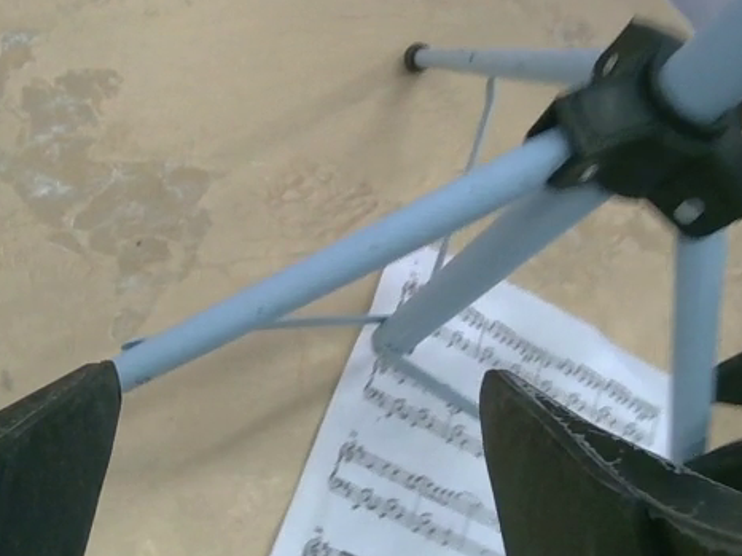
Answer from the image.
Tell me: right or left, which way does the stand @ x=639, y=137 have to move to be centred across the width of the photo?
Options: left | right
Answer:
left
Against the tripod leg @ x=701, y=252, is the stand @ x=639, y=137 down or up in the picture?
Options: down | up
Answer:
up
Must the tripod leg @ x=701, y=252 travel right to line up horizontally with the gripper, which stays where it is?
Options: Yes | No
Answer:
No
